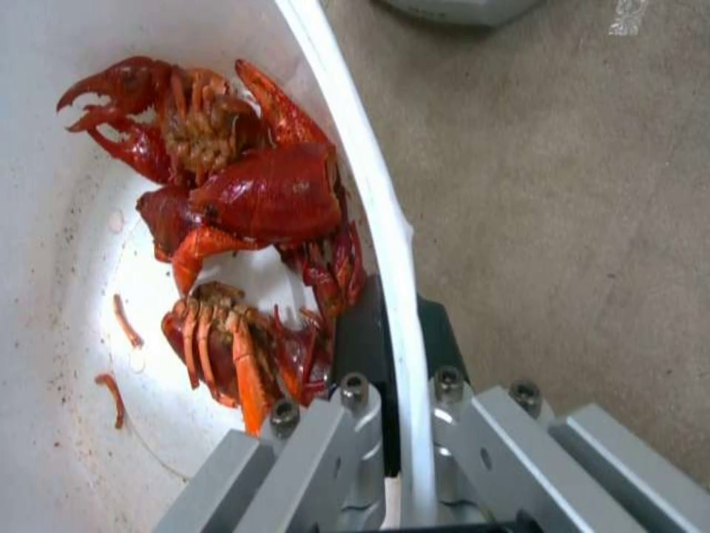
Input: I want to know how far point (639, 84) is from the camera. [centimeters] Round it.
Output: 61 centimeters
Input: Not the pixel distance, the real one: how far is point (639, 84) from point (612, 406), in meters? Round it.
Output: 0.42 meters
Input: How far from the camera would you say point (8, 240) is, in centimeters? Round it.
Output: 17 centimeters
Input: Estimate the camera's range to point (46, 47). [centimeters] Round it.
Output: 15 centimeters
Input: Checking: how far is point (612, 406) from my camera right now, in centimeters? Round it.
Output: 62 centimeters
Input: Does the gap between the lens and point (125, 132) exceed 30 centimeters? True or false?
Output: false
